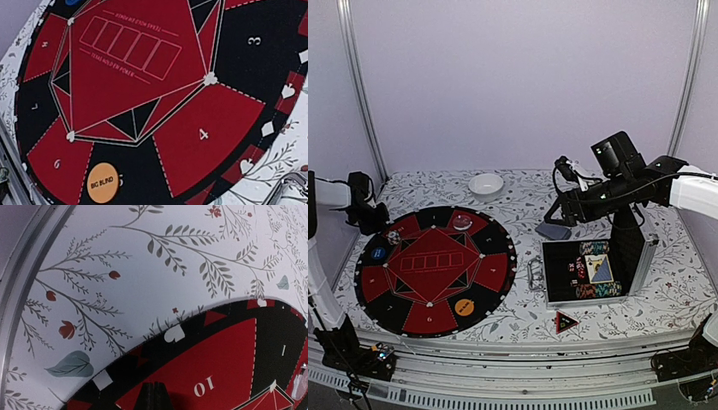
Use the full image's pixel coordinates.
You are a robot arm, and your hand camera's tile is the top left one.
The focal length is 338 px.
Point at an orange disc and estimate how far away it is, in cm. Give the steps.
Position in the image: (102, 182)
Endpoints: (103, 162), (103, 203)
Apparent size = 203 - 162 = 41 px
Physical size ≈ 4.9 cm
Distance from the camera = focal length * physical size / apparent size = 338 * 4.9 / 41 = 40.4 cm
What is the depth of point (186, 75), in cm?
37.9
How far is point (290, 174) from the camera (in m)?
0.29
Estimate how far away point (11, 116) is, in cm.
52.1
